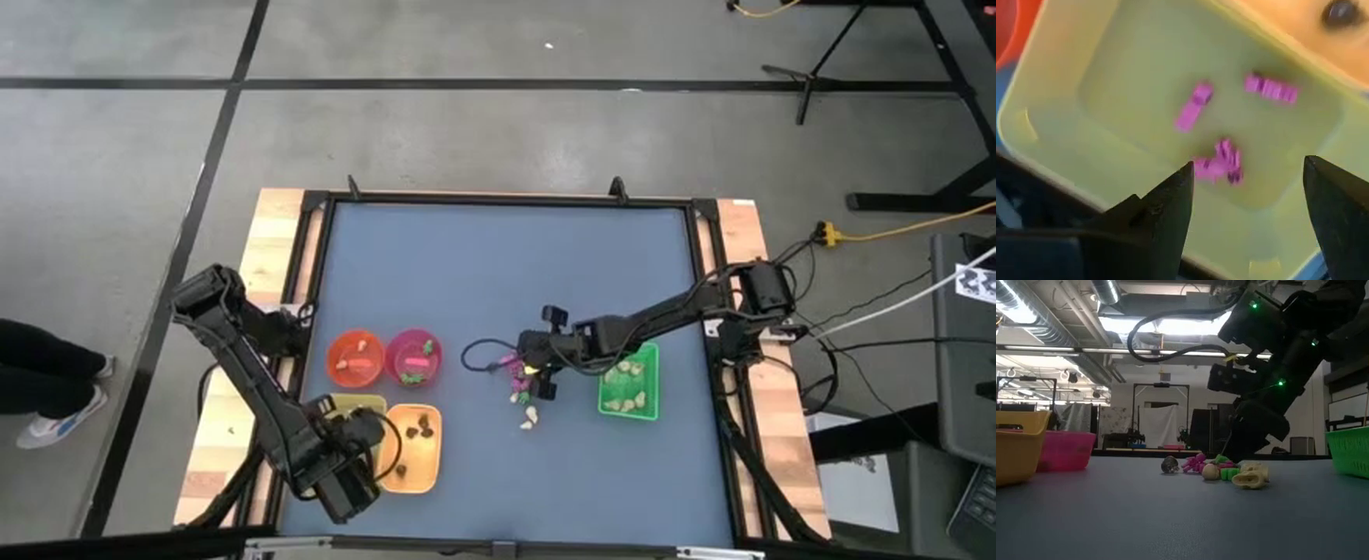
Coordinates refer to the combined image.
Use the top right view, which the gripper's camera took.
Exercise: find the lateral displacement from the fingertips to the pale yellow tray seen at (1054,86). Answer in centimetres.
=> 11.1 cm to the left
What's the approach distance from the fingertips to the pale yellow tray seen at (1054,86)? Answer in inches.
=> 3.6 in
